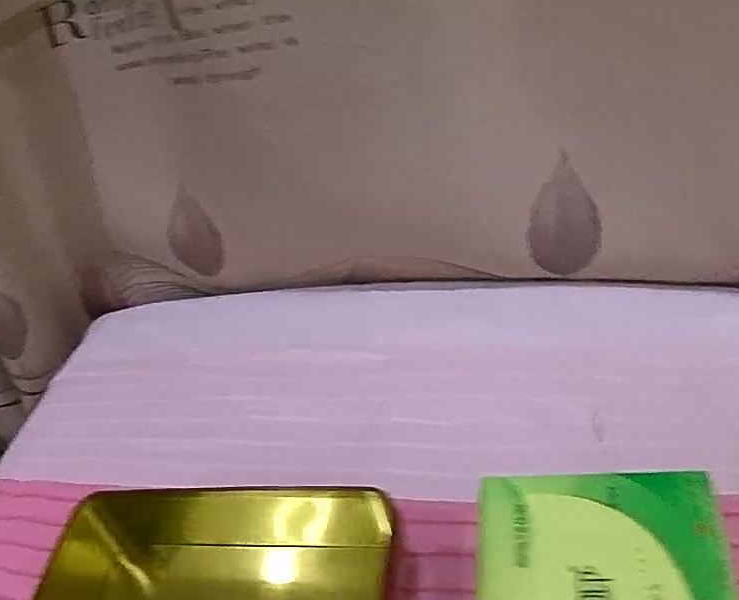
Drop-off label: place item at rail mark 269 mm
From the camera, how far is point [684, 480] (centimetres)? 21.3 cm
depth of point [628, 128]
Give it in centimetres. 38.8 cm
Give me the range from the camera to point [212, 427]. Give it in centimetres. 39.4 cm
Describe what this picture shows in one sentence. A shiny gold container and a green box sit on a pink and lavender striped cloth in front of a beige backdrop printed with drop shapes.
Depth-wise, the tin @ [216, 585] or point [559, 183]: which comes first? the tin @ [216, 585]
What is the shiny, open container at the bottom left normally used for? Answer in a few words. Holding or storing things
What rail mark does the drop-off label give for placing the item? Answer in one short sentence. The item should be placed at the 269 mm rail mark.
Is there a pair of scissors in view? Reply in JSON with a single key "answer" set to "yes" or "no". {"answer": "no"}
